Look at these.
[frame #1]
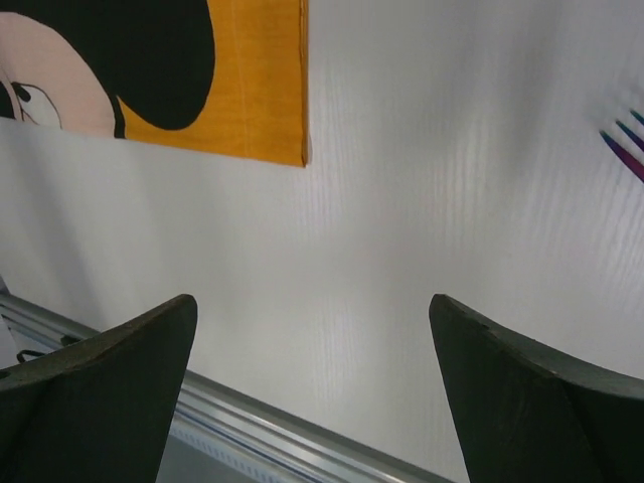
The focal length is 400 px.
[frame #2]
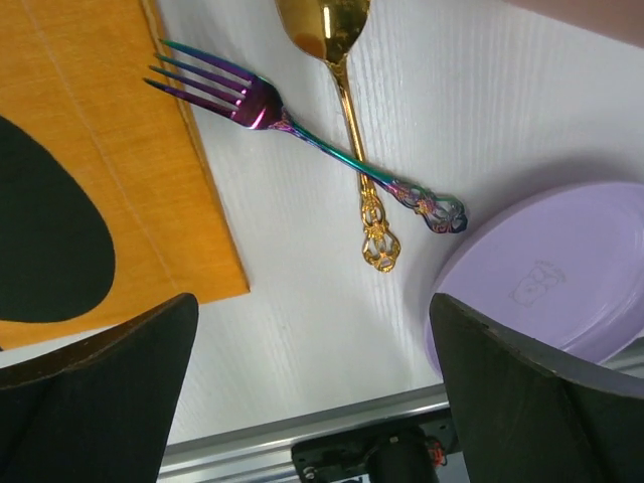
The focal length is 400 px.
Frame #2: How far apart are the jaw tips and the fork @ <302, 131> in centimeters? 10 cm in a straight line.
